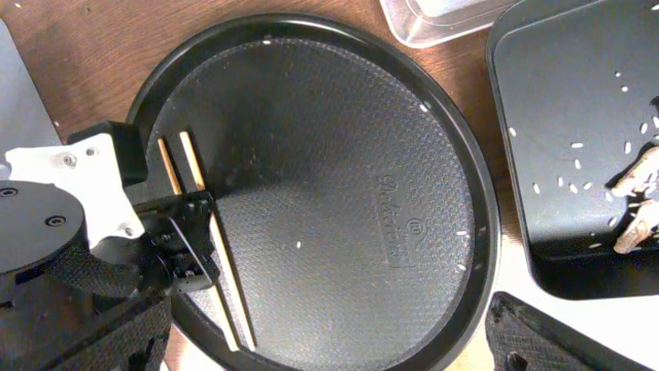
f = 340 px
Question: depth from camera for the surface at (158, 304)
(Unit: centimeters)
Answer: ~8.9 centimeters

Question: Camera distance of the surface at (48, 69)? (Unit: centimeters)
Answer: ~36.3 centimeters

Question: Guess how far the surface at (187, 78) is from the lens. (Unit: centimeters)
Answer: ~30.5 centimeters

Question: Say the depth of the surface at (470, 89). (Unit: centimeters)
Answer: ~23.7 centimeters

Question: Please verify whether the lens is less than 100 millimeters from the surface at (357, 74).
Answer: No

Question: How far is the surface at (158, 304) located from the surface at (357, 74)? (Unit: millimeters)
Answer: ~215 millimeters

